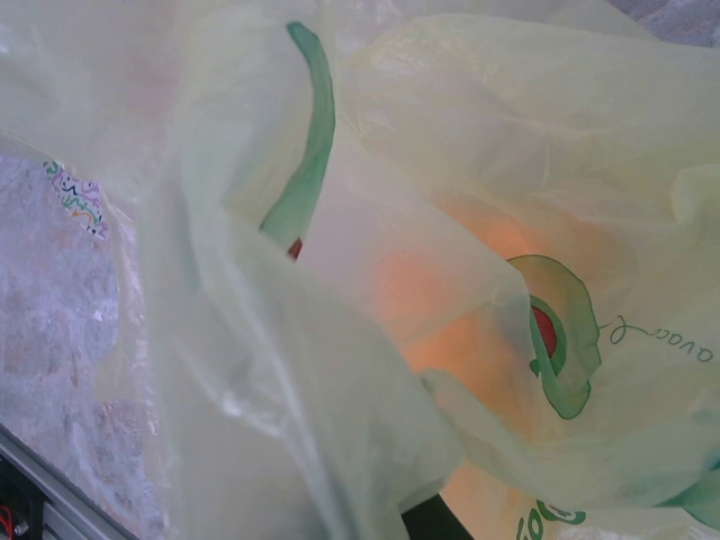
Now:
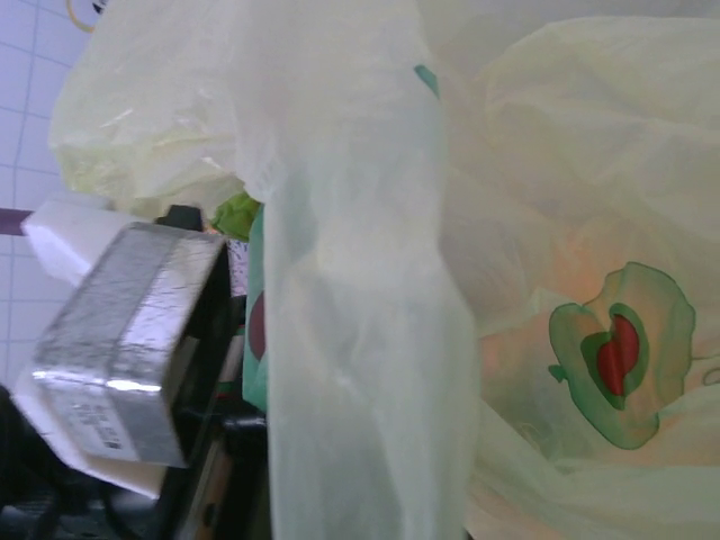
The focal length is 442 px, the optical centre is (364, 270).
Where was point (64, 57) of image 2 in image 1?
out of view
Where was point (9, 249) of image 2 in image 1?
out of view
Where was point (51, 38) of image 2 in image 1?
out of view
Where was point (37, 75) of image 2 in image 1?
out of view
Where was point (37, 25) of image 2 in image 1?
out of view
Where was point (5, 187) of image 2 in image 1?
out of view
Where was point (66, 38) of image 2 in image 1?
out of view
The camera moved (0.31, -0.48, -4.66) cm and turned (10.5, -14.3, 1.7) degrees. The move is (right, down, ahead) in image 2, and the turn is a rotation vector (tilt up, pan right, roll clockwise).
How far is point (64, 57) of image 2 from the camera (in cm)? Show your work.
Same point in image 1: out of view, so can't triangulate
Estimated depth ≈ 69.3 cm
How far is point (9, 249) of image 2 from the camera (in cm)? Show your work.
Same point in image 1: out of view, so can't triangulate
Estimated depth ≈ 66.2 cm
